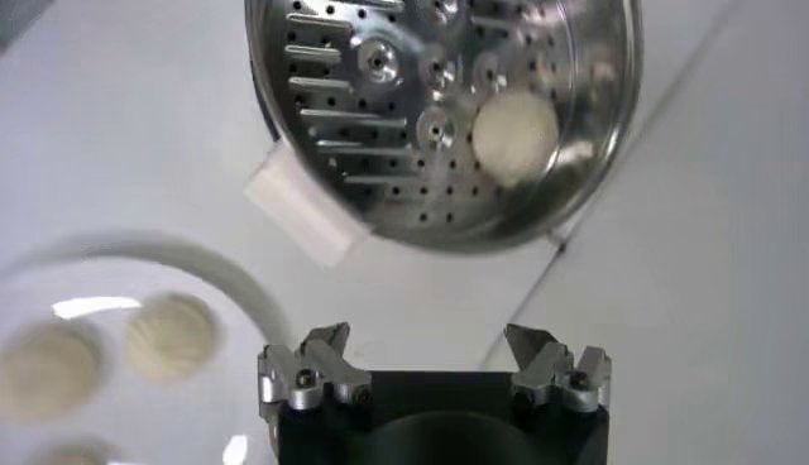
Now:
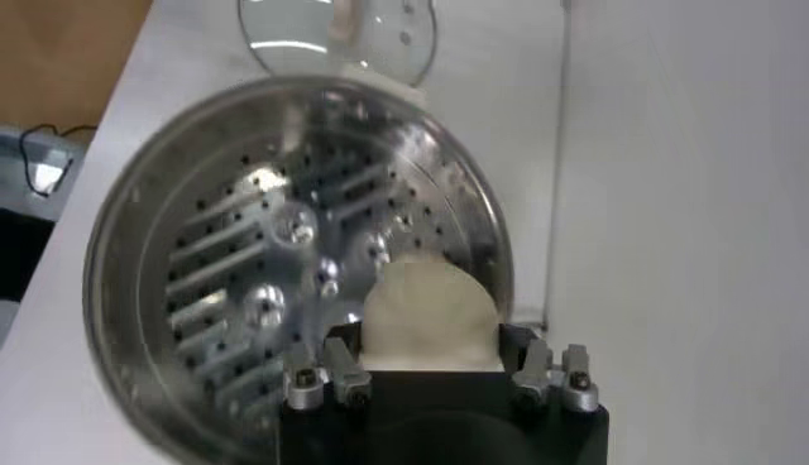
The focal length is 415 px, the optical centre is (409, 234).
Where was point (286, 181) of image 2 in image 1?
out of view
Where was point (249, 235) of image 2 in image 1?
out of view
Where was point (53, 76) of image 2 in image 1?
out of view
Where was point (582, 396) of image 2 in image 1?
on the gripper
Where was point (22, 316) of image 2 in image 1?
out of view
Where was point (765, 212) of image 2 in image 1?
out of view
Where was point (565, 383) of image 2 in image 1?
on the gripper
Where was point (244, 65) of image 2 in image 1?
out of view
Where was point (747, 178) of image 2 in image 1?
out of view
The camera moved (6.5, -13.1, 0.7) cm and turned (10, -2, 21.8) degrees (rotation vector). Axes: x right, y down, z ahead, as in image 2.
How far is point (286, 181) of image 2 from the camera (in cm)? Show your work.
In image 1: out of view, so can't triangulate
Depth by eye ≈ 37.7 cm
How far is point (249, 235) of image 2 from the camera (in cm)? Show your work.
In image 1: out of view, so can't triangulate
Depth by eye ≈ 36.0 cm
